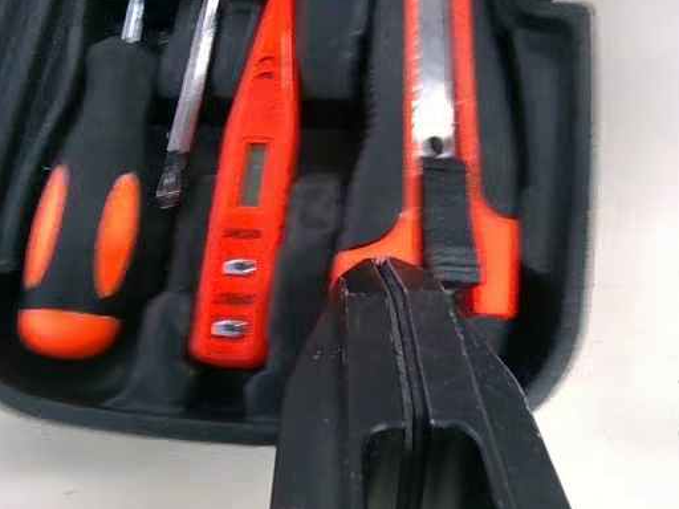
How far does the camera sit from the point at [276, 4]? 0.134 m
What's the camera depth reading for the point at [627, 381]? 0.120 m
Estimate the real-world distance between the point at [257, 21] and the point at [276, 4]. 0.007 m
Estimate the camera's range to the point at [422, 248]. 0.111 m
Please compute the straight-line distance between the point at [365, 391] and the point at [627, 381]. 0.087 m
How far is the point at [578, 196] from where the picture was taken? 0.112 m
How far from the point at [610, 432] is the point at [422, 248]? 0.060 m
